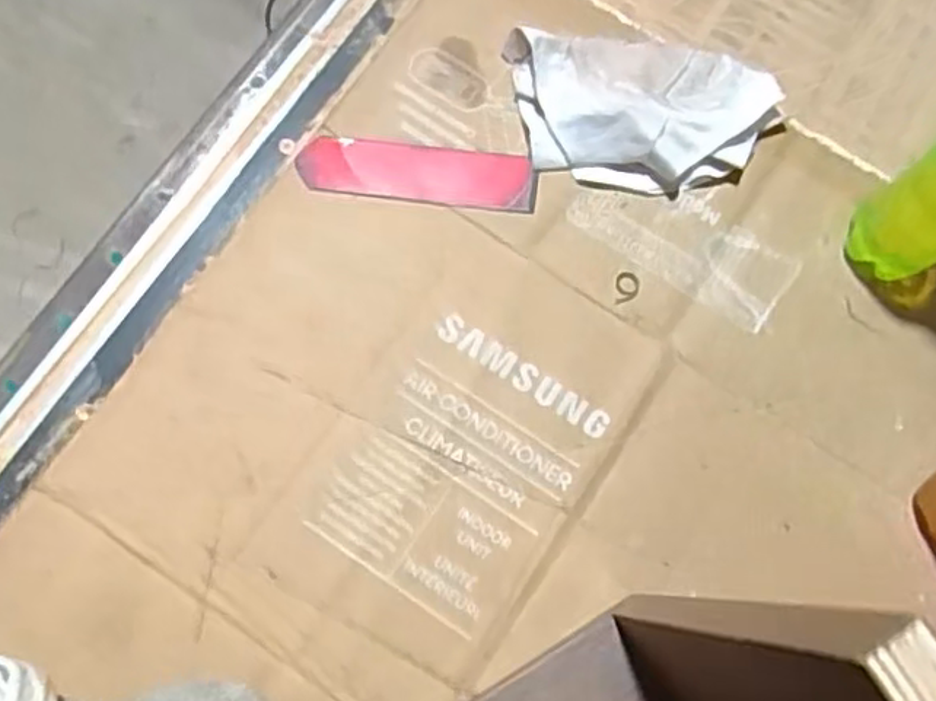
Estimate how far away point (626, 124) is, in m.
0.54
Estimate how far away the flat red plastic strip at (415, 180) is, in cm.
55.9
